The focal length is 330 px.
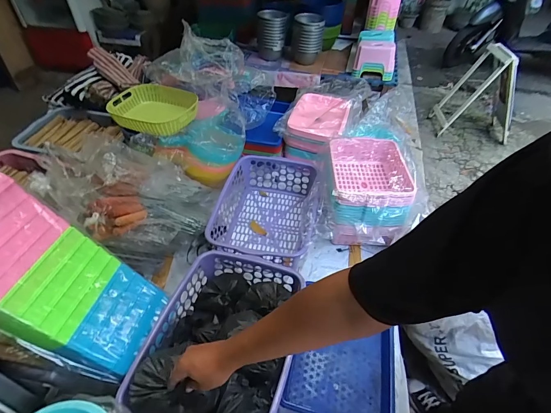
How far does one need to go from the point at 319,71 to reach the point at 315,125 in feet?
3.518

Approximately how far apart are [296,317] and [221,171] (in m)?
0.852

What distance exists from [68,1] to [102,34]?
0.254 m

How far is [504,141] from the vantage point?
215.3 cm

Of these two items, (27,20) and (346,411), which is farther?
(27,20)

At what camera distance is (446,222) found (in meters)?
0.293

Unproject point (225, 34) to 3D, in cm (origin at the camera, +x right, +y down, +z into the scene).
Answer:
(-30.6, -105.1, 199.7)

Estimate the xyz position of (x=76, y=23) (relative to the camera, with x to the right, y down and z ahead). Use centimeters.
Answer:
(-135.8, -124.9, 224.0)

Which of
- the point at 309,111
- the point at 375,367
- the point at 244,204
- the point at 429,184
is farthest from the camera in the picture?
the point at 429,184

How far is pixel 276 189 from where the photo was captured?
1279 millimetres

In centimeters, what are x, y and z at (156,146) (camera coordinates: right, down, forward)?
(-41.0, -20.6, 113.1)

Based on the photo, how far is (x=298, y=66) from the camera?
2009mm

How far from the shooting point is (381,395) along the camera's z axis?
0.782m

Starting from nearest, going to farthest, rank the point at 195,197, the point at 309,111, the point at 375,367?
the point at 375,367
the point at 195,197
the point at 309,111

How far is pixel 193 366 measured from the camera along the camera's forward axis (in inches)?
21.04

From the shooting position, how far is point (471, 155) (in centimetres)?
211.2

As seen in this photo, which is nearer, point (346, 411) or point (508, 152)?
point (346, 411)

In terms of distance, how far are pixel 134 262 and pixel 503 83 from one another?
2.444 meters

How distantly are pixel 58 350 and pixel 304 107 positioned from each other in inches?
44.40

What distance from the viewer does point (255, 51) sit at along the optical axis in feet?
7.162

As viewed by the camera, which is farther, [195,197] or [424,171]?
[424,171]

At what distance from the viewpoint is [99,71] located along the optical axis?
1.443m

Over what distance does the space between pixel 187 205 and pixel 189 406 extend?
60.2cm
